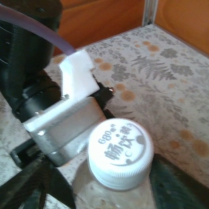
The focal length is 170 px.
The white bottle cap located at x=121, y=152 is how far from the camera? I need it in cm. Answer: 7.4 cm
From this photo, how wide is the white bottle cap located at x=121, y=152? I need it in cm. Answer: 2.9 cm
